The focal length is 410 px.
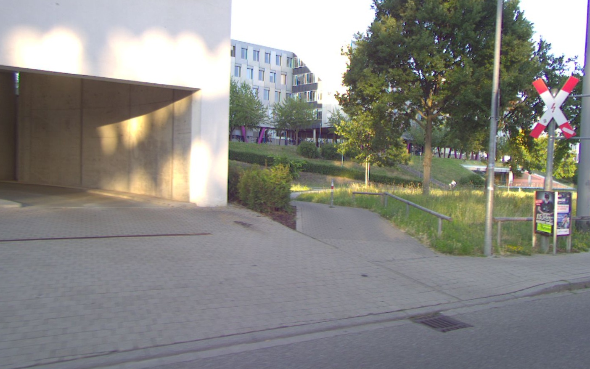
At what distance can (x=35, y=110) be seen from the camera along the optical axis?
16.2 metres

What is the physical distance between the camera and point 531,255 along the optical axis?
808 centimetres

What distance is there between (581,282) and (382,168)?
62560 millimetres

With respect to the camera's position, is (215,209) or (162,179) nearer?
(215,209)

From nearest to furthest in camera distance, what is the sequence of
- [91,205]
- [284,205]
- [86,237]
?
[86,237], [91,205], [284,205]

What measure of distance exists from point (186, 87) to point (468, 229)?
9018mm

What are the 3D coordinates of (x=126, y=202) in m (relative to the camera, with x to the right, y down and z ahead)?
(-4.95, 0.51, 11.96)

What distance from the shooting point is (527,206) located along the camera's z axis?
1506 centimetres

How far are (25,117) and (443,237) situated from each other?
53.6 ft

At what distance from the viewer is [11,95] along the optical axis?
58.7 feet

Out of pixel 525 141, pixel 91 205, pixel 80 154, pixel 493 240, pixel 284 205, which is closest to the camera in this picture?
pixel 493 240

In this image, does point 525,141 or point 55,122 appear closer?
point 55,122

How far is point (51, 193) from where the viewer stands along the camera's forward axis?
42.4 ft

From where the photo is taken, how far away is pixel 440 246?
27.8 feet

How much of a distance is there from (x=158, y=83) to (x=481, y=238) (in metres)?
9.60

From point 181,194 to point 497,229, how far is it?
30.4 feet

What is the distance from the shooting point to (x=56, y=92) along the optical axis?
16069 millimetres

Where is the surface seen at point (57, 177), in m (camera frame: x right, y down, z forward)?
(-9.46, -0.28, 16.14)

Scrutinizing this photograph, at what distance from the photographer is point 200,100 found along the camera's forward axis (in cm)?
1251

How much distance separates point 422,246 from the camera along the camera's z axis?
837 centimetres

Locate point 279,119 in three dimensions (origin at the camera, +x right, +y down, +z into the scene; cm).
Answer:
(-290, -1105, 7320)

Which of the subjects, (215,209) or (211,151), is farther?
(211,151)

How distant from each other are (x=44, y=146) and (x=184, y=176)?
7.31 metres
